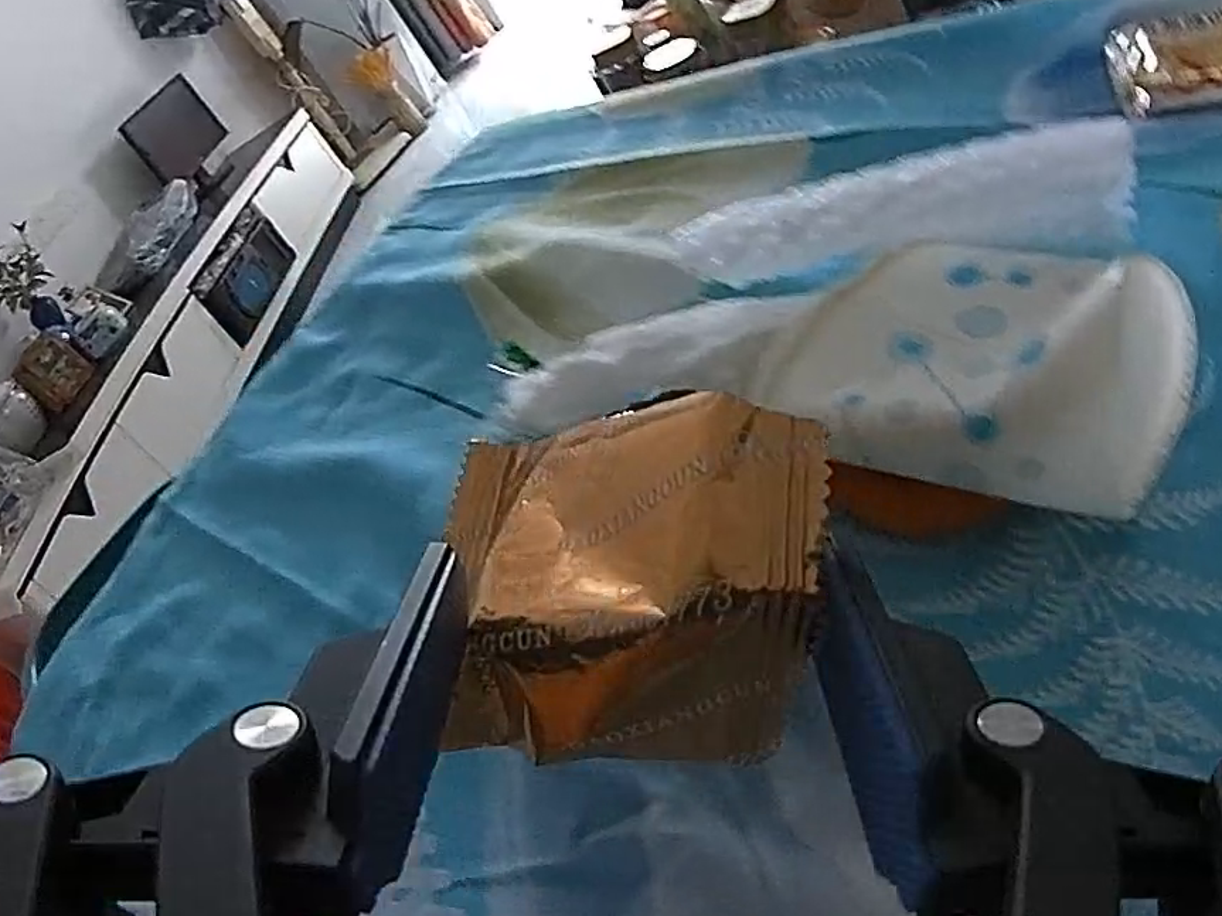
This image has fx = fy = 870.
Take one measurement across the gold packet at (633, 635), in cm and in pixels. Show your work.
True size ≈ 5.3 cm
Endpoints: (631, 757), (638, 411)
Apparent size = √((638 - 631)² + (757 - 411)²) = 346 px
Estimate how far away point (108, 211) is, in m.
2.284
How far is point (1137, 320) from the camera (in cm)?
14.3
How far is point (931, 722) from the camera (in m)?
0.079
